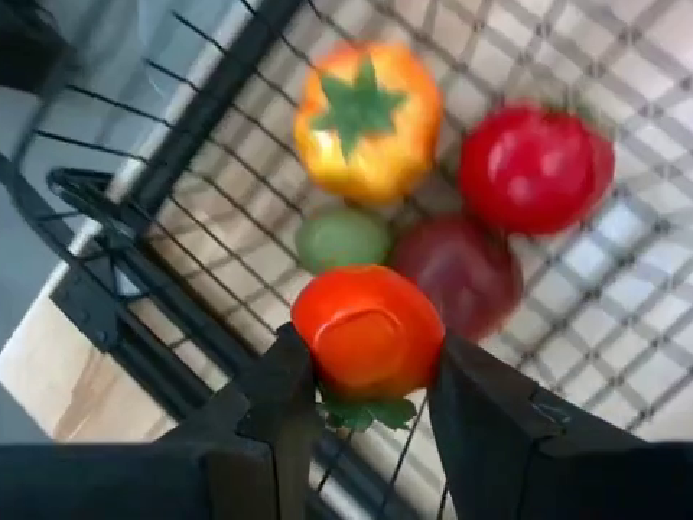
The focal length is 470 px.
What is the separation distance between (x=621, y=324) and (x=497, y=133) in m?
0.138

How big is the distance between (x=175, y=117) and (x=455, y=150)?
175mm

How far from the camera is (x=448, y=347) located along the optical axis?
0.093 m

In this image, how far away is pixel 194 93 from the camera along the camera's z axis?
0.287m

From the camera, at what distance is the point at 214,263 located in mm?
318

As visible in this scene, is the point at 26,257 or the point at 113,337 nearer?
the point at 113,337

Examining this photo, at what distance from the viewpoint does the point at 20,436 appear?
56.68 inches

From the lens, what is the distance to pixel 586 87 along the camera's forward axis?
258 mm

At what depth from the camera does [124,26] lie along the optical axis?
3.958 ft

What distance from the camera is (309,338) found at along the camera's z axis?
3.62 inches

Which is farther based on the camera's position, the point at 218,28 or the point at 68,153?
the point at 68,153

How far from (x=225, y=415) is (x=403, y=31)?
26.6 centimetres

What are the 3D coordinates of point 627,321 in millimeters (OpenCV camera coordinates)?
(157, 34, 266)

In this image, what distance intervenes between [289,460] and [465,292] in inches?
6.71

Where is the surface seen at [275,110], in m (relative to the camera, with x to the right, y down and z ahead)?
(-0.046, -0.095, 0.297)

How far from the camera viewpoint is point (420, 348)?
91mm

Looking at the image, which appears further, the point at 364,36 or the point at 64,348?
the point at 64,348
